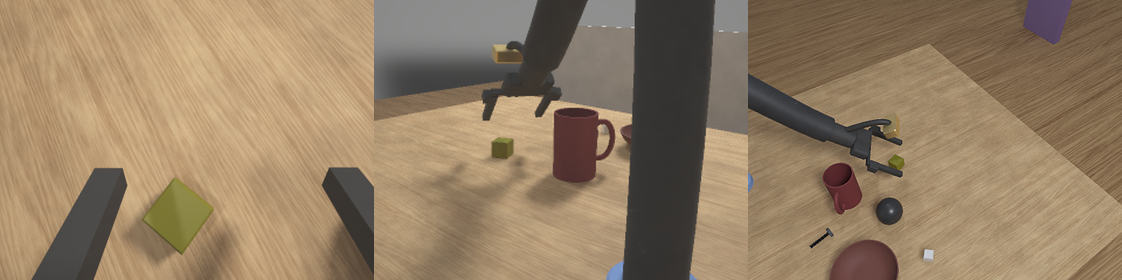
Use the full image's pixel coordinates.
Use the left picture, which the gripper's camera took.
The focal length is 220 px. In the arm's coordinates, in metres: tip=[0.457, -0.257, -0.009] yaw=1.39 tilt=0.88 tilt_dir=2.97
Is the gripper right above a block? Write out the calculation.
Block: at (178, 215)
Where the gripper would land if lowered straight down: (216, 181)
Error right in the picture: about -0.026 m
Error up in the picture: about -0.021 m
Picture right, in the arm's axes = (cos(yaw), sin(yaw)) = (cos(1.39), sin(1.39)) = (0.180, 0.984)
Picture up, in the arm's axes = (-sin(yaw), cos(yaw)) = (-0.984, 0.180)
Move = error right * picture right + error up * picture up = -0.026 * (0.180, 0.984) + (-0.021) * (-0.984, 0.180) = (0.016, -0.029) m
New position = tip + move = (0.457, -0.257) + (0.016, -0.029) = (0.473, -0.286) m
Distance to move = sqrt(0.016^2 + (-0.029)^2) = 0.033 m
Lined up (within 0.02 m)? 0.033 >= 0.02, so no
